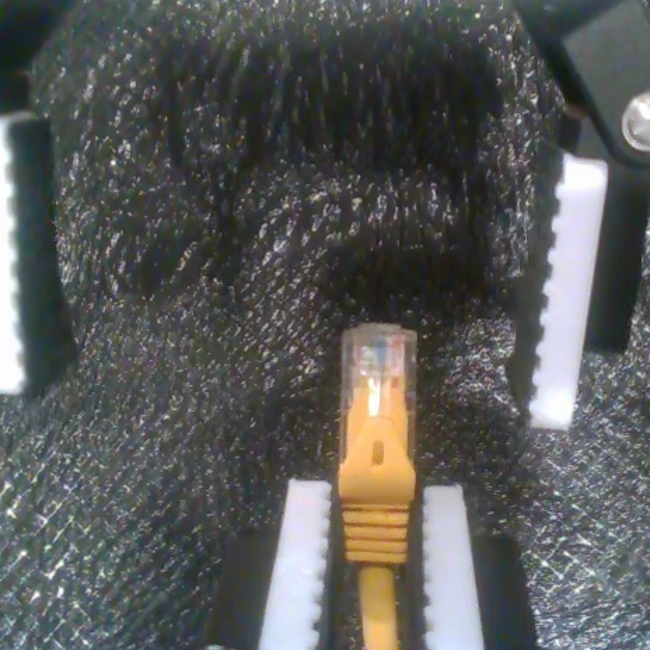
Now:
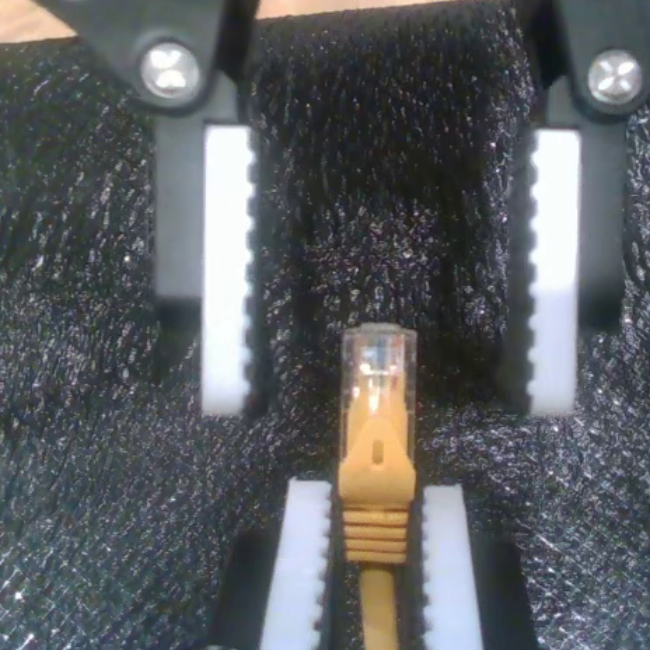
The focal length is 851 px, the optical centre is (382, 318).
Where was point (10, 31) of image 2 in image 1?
out of view
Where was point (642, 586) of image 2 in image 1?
out of view
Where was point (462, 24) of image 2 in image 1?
out of view
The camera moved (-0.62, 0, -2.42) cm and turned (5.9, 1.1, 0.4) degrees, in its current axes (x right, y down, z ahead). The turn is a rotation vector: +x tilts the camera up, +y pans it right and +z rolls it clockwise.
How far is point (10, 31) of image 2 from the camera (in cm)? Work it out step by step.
Same point in image 1: out of view, so can't triangulate
Depth ≈ 47.5 cm
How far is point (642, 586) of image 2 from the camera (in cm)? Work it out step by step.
Same point in image 1: out of view, so can't triangulate
Depth ≈ 38.9 cm
